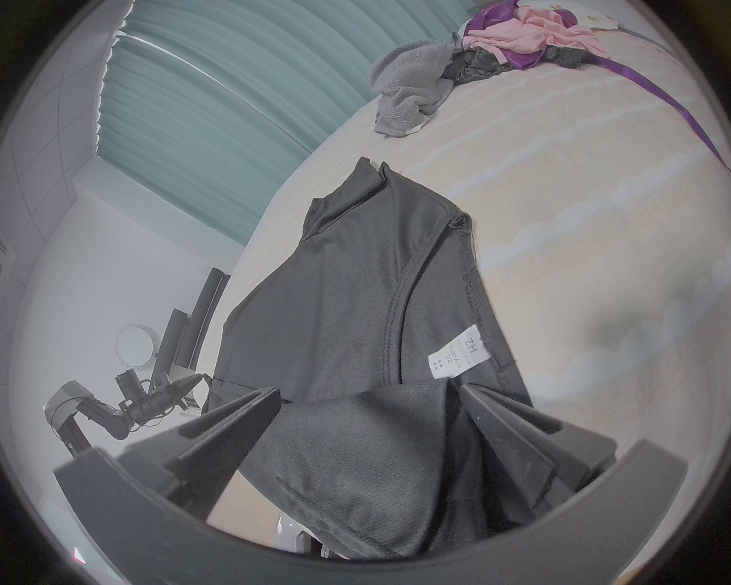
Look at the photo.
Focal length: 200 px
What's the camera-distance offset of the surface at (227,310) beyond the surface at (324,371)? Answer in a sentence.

The surface at (227,310) is 43.1 centimeters farther back.

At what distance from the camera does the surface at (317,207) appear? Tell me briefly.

Depth: 31.0 centimeters.

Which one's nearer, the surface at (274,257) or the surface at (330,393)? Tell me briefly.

The surface at (330,393), by the look of it.

